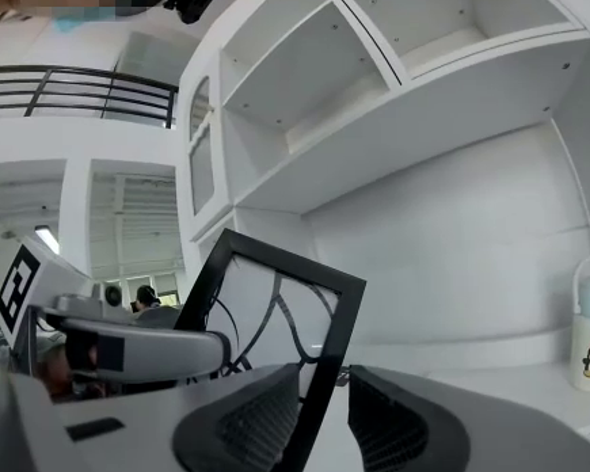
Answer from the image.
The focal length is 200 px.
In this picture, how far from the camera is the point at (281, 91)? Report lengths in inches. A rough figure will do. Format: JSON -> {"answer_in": 21}
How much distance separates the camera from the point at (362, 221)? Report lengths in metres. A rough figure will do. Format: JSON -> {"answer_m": 0.53}
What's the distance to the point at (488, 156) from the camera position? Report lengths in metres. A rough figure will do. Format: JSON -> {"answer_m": 0.32}
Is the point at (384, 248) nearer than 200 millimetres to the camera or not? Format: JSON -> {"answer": false}
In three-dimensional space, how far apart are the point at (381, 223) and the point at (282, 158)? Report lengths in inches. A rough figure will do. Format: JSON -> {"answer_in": 15}
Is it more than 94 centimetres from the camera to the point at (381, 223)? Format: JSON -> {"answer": false}
